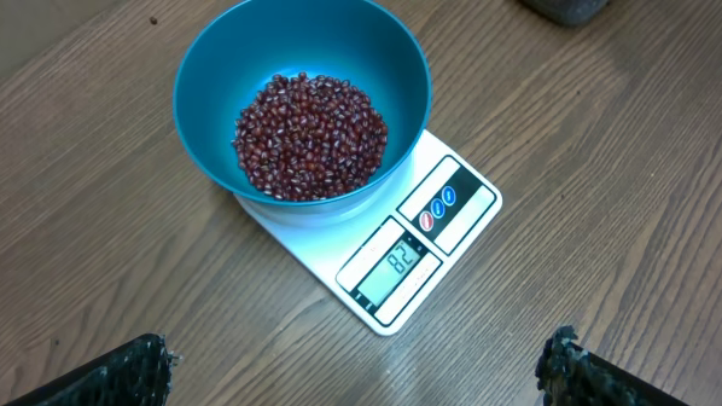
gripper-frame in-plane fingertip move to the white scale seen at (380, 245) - 16 millimetres to the right / 80 millimetres down.
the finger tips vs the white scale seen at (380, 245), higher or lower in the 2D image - Lower.
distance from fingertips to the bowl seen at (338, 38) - 276 millimetres.
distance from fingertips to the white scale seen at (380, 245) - 208 millimetres.
